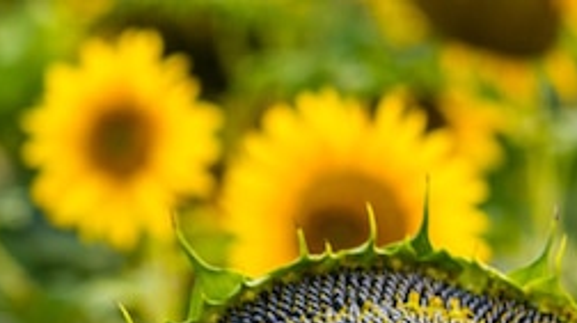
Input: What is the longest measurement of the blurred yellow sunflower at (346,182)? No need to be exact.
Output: 18 cm
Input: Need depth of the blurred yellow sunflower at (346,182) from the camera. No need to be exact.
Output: 208 cm
